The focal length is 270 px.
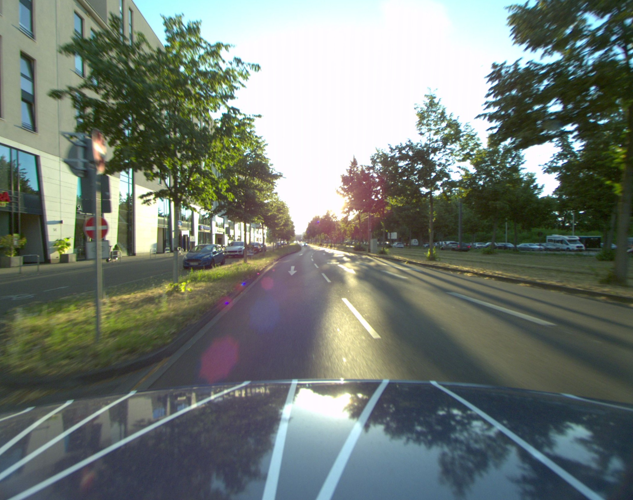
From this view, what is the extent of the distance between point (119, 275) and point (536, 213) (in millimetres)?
47470

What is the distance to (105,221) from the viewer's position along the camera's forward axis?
21335 millimetres

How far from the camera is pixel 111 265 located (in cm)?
1709

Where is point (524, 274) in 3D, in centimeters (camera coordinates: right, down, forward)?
(830, 98, 1164)

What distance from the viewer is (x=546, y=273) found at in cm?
1289

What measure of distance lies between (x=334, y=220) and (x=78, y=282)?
57.7 m

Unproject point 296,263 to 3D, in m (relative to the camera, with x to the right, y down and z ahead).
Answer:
(-1.64, 1.04, 20.23)

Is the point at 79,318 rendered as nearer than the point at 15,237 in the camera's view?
Yes

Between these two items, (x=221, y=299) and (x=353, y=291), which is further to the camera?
(x=353, y=291)

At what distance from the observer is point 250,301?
25.7 ft

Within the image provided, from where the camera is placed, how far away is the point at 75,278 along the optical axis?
38.3 feet

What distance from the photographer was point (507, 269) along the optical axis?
1479cm

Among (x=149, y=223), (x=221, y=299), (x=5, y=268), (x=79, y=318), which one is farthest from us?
(x=149, y=223)

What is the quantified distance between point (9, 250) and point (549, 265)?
31121 millimetres

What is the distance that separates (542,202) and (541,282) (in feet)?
117

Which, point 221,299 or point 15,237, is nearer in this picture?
point 221,299

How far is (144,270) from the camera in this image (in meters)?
15.0

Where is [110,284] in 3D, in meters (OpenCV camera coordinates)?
(-8.41, 1.42, 10.30)

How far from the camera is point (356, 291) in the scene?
899cm

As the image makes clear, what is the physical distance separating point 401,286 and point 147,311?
26.2 ft

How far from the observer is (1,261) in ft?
43.7

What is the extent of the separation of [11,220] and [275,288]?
55.2ft

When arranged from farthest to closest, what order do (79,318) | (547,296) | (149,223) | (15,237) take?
1. (149,223)
2. (15,237)
3. (547,296)
4. (79,318)
